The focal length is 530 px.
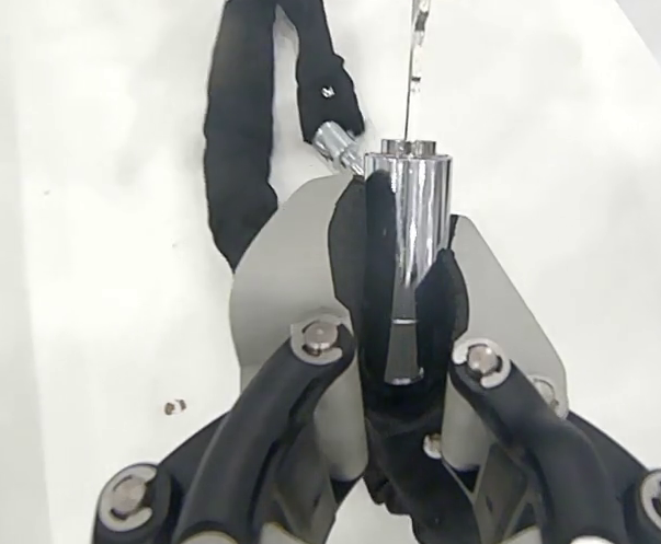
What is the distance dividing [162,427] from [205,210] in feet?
0.335

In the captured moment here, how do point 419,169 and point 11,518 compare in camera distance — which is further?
point 11,518

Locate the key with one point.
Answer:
[421, 2]

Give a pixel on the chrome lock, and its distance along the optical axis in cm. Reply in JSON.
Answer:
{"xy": [416, 188], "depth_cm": 11.2}

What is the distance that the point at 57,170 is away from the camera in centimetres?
29.1

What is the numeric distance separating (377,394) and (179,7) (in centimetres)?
29.4

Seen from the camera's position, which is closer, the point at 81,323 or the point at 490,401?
the point at 490,401

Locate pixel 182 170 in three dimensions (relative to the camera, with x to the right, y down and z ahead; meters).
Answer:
(-0.076, -0.053, 0.281)

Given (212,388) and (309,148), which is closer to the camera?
(212,388)

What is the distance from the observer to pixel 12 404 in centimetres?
25.4

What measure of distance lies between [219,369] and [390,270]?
0.500ft

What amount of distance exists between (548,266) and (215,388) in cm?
16.0

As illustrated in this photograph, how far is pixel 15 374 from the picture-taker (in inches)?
10.18

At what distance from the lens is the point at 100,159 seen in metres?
0.290

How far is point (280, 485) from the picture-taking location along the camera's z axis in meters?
0.079

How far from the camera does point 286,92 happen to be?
0.288 metres

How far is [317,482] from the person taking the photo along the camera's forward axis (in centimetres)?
9.0

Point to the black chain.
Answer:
[243,112]

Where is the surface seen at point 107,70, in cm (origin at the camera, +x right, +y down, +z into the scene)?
(-12.8, -11.6, 30.9)

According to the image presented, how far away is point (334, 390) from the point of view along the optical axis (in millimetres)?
88
